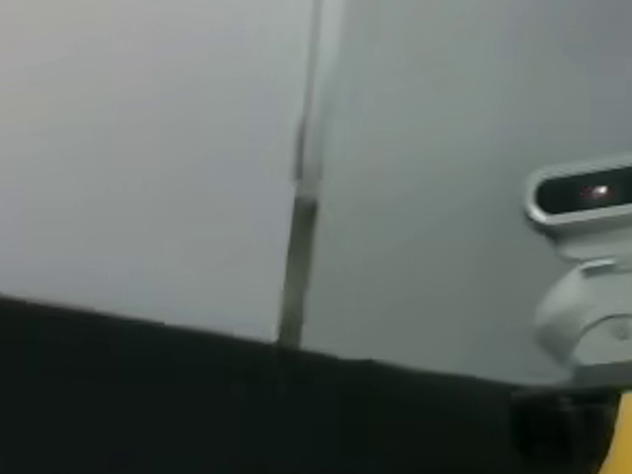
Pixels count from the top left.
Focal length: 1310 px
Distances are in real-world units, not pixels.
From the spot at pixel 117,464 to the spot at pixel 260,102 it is 27.9 centimeters.
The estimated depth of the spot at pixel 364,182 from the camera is 106.0 centimeters.
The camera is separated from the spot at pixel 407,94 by 104.6 centimeters.
